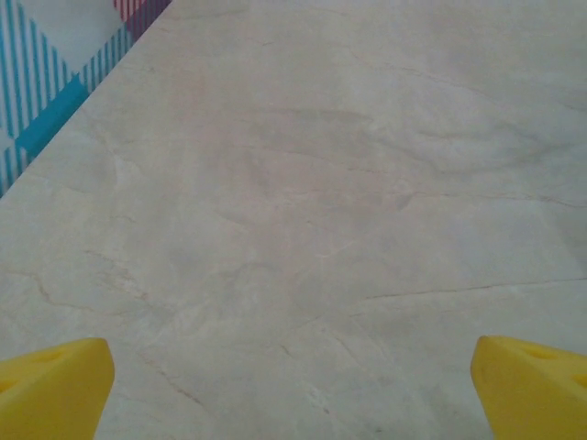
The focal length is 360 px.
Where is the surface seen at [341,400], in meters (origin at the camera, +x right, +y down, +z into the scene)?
(0.020, 0.067, 0.134)

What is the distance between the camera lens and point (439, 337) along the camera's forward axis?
13.9 centimetres

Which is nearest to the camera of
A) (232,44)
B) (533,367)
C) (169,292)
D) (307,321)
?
(533,367)

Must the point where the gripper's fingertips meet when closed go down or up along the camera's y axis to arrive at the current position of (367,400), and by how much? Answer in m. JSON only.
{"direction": "down", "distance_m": 0.031}

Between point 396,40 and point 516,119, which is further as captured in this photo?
point 396,40

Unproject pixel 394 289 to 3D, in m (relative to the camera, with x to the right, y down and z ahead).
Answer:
(0.045, 0.029, 0.152)

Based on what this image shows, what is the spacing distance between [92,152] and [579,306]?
0.923 ft

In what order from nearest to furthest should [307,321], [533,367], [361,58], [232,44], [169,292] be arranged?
[533,367] → [307,321] → [169,292] → [361,58] → [232,44]

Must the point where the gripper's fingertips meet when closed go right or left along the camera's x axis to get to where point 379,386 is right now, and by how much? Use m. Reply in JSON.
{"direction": "right", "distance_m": 0.033}

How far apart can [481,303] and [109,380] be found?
133mm

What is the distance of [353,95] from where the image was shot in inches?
8.80

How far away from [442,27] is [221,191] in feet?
0.619

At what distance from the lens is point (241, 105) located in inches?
9.49

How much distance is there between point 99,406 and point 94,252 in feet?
0.420

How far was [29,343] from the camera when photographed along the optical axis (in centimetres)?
17.4

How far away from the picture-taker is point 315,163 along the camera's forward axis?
0.200 meters

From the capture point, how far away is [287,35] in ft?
0.908

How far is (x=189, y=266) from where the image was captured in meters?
0.180

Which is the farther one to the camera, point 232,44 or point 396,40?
point 232,44

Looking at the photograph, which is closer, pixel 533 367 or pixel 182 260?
pixel 533 367

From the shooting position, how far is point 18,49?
0.293m

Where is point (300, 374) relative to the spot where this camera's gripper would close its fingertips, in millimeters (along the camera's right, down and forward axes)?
(4, 25, 49)

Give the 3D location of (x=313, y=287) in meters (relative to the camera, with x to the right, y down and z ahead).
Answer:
(0.011, 0.029, 0.160)

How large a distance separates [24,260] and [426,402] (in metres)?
0.220

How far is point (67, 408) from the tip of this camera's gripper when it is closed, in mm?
51

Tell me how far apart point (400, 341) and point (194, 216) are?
0.121 metres

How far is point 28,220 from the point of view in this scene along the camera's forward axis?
0.730 feet
